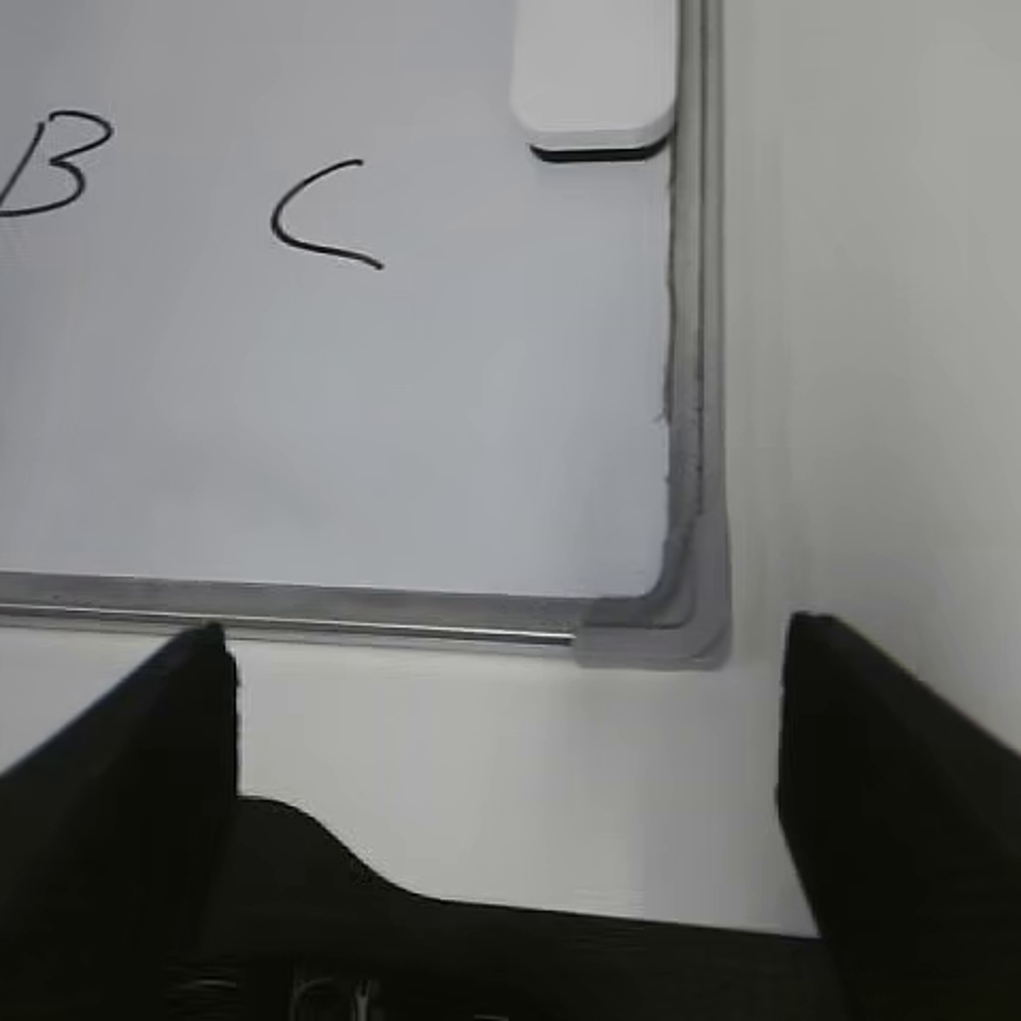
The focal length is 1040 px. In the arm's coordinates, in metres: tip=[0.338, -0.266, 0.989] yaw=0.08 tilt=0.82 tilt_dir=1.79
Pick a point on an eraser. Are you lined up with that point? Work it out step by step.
Eraser: at (594, 75)
Going straight down, the gripper lands at: (593, 816)
Offset right in the image ~ 0.013 m
Offset up in the image ~ 0.257 m
Image right, in the arm's axes = (cos(yaw), sin(yaw)) = (cos(0.08), sin(0.08)) = (0.997, 0.080)
Image up, in the arm's axes = (-sin(yaw), cos(yaw)) = (-0.080, 0.997)
Move = offset right * image right + offset up * image up = 0.013 * (0.997, 0.080) + 0.257 * (-0.080, 0.997) = (-0.008, 0.257) m
Goal = tip + move = (0.338, -0.266) + (-0.008, 0.257) = (0.330, -0.009) m
Distance to move = sqrt((-0.008)**2 + 0.257**2) = 0.257 m
Lined up (within 0.02 m)? 0.257 >= 0.02, so no
